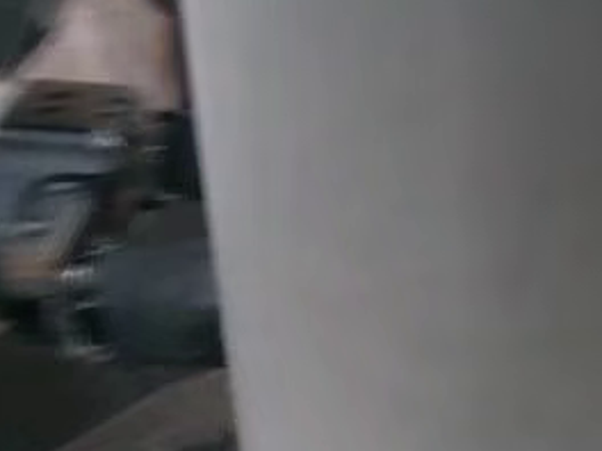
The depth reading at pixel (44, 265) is 0.202 m.
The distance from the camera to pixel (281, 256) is 0.054 m.
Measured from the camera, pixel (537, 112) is 0.041 m away.
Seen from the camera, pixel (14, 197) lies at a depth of 0.206 m.
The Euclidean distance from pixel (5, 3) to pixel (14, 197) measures 0.040 m.
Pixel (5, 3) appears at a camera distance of 0.202 m.
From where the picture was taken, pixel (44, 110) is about 0.211 m away.
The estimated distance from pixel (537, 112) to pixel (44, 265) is 0.173 m.
